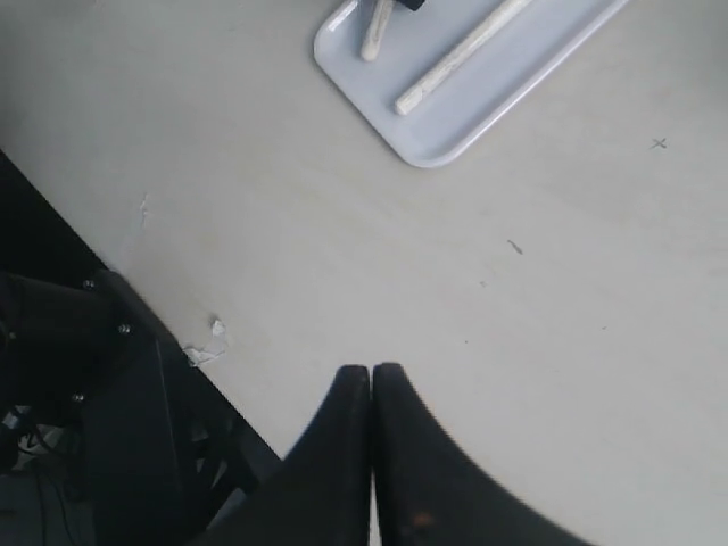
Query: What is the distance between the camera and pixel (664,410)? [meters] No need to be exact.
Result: It's roughly 0.31 meters from the lens.
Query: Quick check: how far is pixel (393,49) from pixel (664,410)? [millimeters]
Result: Straight line: 333 millimeters.
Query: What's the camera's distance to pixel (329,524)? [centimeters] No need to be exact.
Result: 6 centimeters.
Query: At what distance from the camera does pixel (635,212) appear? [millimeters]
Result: Maybe 347 millimeters.
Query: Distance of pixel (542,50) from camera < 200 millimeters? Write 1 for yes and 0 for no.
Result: 0
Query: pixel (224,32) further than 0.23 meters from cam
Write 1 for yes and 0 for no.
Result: 1
